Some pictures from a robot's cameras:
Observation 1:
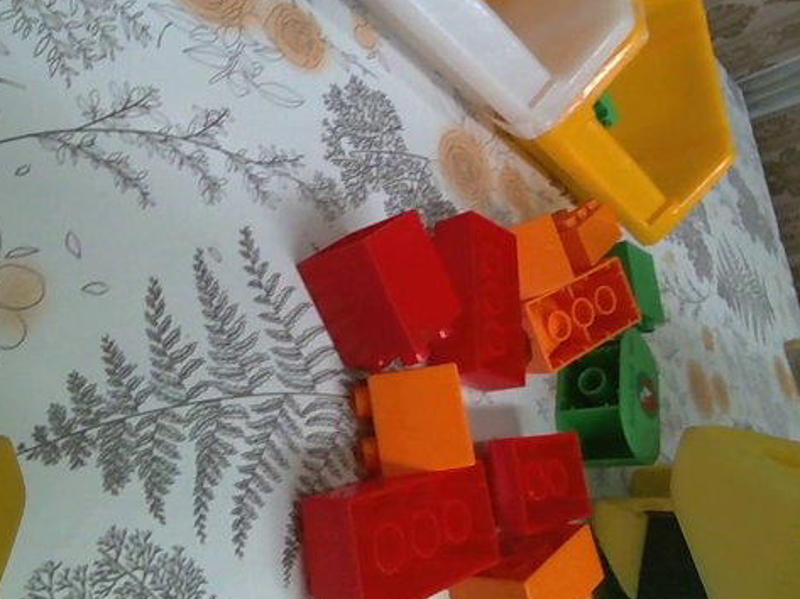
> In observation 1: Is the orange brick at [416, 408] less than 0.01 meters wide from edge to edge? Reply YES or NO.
NO.
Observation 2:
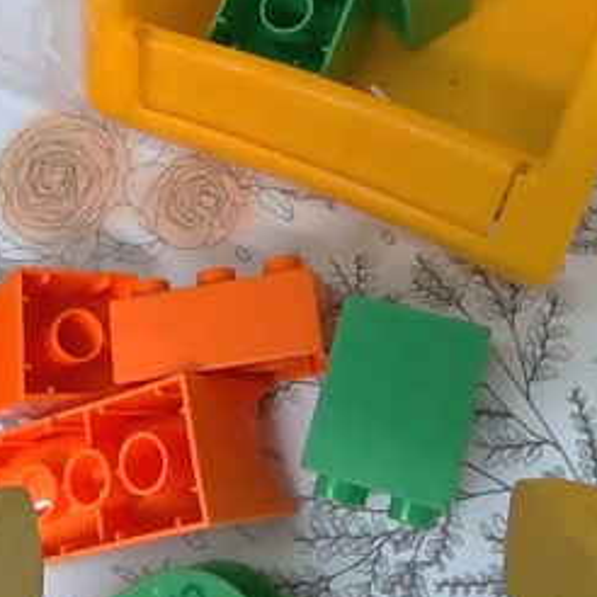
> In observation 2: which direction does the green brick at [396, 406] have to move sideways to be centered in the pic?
Left.
